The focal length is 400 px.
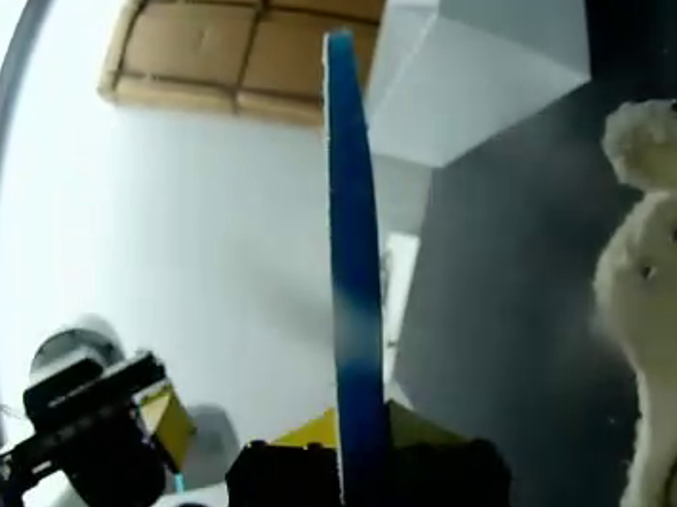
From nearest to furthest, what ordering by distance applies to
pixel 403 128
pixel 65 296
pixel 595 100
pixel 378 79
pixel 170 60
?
pixel 595 100 → pixel 403 128 → pixel 378 79 → pixel 170 60 → pixel 65 296

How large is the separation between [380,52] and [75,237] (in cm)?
144.3

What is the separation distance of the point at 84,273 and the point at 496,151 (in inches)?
63.27

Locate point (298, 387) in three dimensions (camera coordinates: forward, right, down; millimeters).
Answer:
(1544, -165, 531)

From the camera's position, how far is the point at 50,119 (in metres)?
1.381

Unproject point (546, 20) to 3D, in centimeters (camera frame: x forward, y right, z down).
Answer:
(26.1, 16.6, -19.5)

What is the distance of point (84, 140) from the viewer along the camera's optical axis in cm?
140.2

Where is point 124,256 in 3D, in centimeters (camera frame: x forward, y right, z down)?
(144.9, -84.8, 0.8)

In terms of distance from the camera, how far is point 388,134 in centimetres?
53.4

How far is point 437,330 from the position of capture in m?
0.528

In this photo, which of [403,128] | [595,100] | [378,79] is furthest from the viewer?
[378,79]

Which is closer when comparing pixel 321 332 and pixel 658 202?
pixel 658 202

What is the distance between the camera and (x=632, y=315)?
109 mm

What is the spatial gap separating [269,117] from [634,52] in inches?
51.55

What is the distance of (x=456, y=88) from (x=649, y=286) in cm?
30.4

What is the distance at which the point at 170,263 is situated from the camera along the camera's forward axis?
57.63 inches

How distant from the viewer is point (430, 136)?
1.651ft

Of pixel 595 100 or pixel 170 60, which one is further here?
pixel 170 60

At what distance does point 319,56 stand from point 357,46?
0.139m

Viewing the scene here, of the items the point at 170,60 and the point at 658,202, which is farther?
the point at 170,60

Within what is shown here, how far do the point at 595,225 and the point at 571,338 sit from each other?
0.084 m

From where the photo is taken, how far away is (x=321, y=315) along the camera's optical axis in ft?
4.976

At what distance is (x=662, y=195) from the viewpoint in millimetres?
95
